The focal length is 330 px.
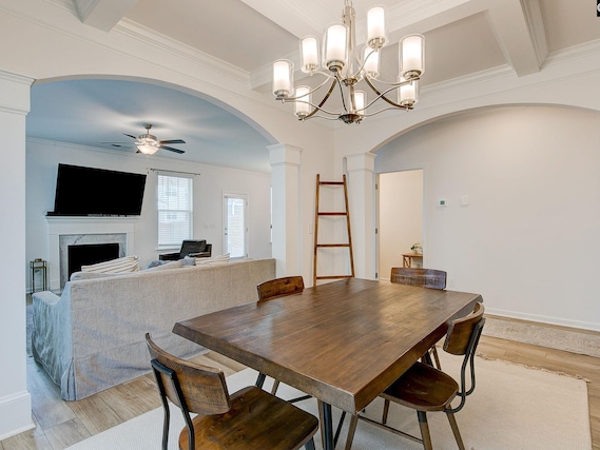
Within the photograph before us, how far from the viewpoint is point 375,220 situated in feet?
17.5

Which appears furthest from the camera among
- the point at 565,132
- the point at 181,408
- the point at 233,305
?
the point at 565,132

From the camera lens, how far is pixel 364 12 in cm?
229

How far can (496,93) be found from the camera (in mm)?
3264

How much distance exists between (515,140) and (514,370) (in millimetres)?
2833

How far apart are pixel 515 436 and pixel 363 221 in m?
2.63

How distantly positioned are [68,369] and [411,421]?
7.69 ft

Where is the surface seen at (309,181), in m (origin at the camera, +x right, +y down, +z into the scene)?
(0.11, -0.53, 4.01)

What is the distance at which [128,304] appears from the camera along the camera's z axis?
2.56 meters

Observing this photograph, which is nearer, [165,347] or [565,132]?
[165,347]

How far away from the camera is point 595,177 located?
374 centimetres

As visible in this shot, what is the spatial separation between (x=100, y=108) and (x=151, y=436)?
3.89 meters

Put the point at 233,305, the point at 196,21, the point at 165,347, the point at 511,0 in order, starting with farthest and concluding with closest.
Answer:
the point at 233,305 > the point at 165,347 > the point at 196,21 > the point at 511,0

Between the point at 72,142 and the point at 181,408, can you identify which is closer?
the point at 181,408

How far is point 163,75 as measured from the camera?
2.59 meters

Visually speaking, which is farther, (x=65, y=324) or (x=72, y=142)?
(x=72, y=142)

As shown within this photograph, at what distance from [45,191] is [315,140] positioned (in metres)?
5.05

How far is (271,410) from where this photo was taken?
1.35 meters

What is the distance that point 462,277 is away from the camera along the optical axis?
4603 mm

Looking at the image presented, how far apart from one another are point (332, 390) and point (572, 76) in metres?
3.42

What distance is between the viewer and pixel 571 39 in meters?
2.67

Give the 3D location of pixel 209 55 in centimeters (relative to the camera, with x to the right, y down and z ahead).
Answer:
(-79, -147, 283)

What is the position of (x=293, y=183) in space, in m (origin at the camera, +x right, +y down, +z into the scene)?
(-0.08, -0.47, 3.80)
